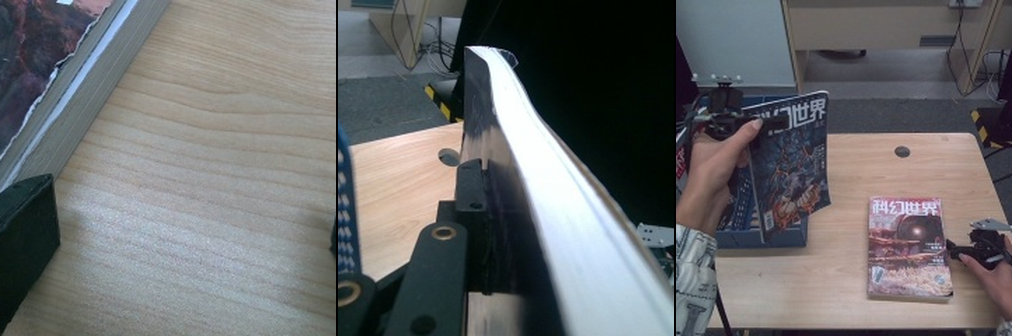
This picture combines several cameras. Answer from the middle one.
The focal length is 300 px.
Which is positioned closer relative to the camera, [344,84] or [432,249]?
[432,249]

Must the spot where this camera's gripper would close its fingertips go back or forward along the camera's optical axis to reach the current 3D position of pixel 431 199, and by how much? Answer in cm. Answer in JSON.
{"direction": "forward", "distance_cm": 41.1}

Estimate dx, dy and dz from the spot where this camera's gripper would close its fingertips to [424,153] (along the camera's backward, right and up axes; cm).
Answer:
(-47.2, -15.6, 3.7)

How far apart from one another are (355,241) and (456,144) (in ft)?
1.373

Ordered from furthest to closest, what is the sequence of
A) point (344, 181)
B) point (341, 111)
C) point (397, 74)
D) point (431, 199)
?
point (397, 74) → point (341, 111) → point (431, 199) → point (344, 181)

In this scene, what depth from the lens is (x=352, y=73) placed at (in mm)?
1551

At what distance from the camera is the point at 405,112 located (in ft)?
5.010

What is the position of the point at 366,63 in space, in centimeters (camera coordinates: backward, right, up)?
(-165.2, -79.9, 60.2)

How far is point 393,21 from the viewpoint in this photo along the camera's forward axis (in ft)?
5.129

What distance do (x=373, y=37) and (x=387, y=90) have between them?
0.535 meters

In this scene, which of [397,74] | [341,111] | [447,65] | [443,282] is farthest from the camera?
[447,65]

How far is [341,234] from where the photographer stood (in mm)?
266

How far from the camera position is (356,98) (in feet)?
4.732

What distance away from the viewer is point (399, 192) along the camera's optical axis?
1.657ft

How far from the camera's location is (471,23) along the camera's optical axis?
60.74 inches

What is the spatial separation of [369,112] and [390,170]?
3.420ft

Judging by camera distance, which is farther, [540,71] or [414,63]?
[414,63]

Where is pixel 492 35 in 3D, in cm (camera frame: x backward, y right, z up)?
(-158.4, -7.2, 69.0)

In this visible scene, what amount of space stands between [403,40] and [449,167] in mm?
1396

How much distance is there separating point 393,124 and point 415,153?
0.959 meters

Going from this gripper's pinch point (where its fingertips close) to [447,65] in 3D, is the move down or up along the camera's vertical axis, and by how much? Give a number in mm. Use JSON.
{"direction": "up", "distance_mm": 681}

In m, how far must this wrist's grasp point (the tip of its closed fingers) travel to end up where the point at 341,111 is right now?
1.478

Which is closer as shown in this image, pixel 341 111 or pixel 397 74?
pixel 341 111

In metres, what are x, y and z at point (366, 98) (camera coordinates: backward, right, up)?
(-1.472, -0.711, 0.356)

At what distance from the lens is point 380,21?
1.841 meters

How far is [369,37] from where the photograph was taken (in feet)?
6.012

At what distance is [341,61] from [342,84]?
21.6 cm
